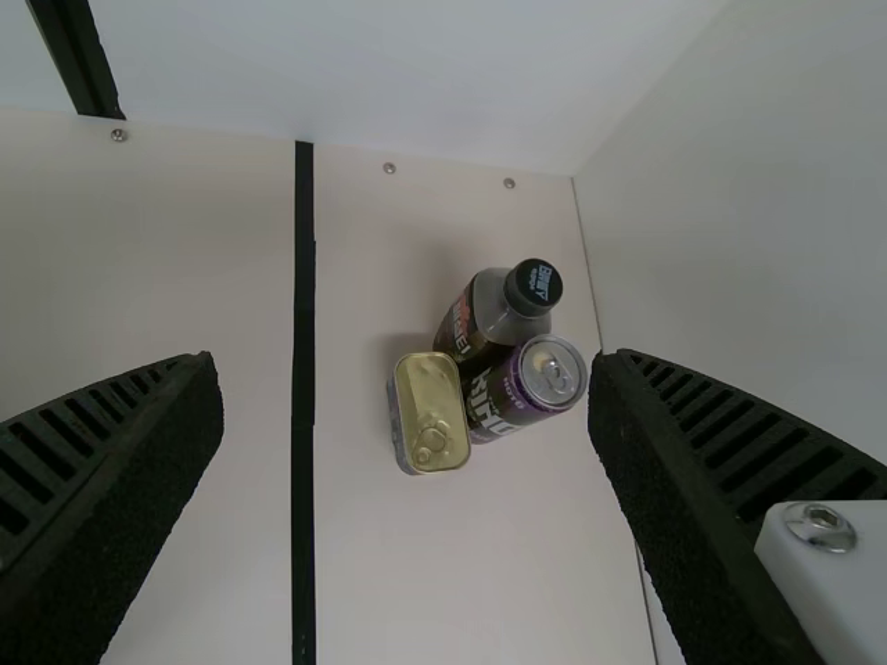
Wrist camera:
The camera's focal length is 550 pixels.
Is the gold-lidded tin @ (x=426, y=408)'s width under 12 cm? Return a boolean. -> true
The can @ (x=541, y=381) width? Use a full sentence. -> To fit around the can @ (x=541, y=381), the fingers should spread 5.1 cm.
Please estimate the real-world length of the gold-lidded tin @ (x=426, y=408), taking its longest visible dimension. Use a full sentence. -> Along its longest axis, the gold-lidded tin @ (x=426, y=408) measures 9.8 cm.
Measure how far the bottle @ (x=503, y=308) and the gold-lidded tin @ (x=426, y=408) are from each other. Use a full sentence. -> The distance of the bottle @ (x=503, y=308) from the gold-lidded tin @ (x=426, y=408) is about 11.1 cm.
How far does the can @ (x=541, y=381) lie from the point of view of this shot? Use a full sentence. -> The can @ (x=541, y=381) lies at roughly 37.8 cm from the camera.
